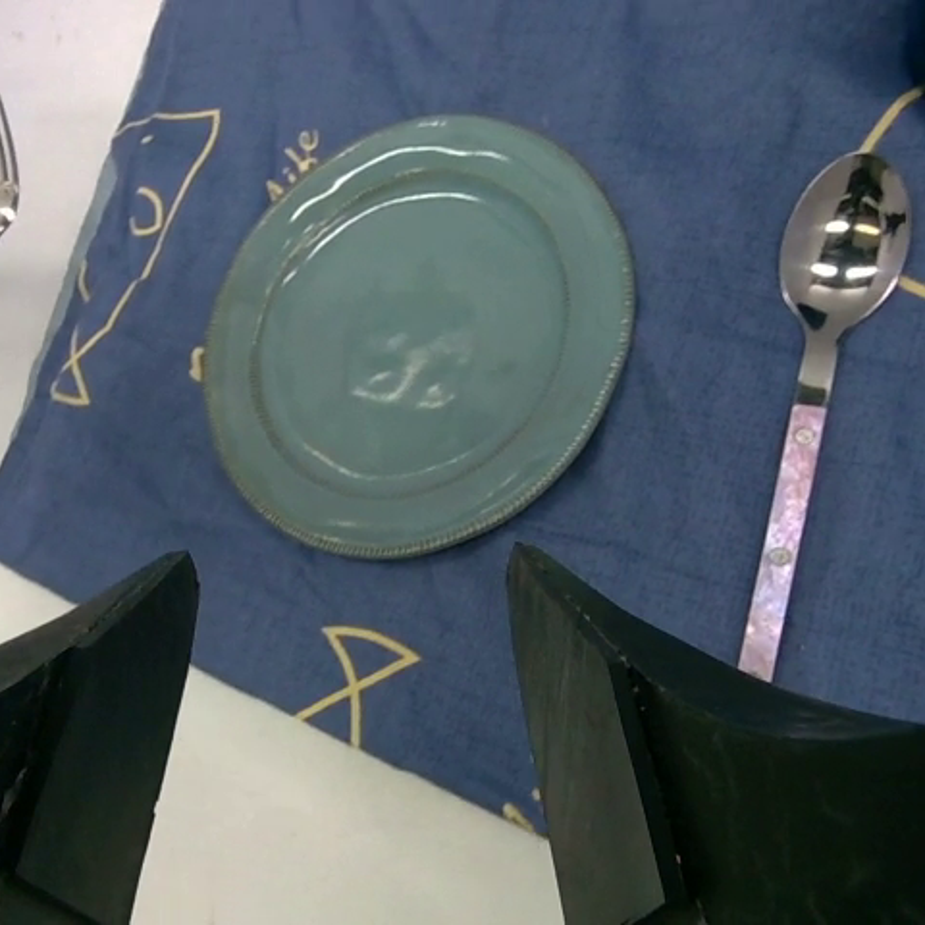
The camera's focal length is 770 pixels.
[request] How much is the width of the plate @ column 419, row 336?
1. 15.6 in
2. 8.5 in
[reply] 2
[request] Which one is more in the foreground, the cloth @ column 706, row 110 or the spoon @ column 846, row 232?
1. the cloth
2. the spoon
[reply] 2
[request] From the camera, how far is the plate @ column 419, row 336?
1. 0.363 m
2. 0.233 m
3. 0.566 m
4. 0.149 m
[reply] 1
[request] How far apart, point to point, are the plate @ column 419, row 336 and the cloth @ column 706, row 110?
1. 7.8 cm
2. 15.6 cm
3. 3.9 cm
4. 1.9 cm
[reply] 2
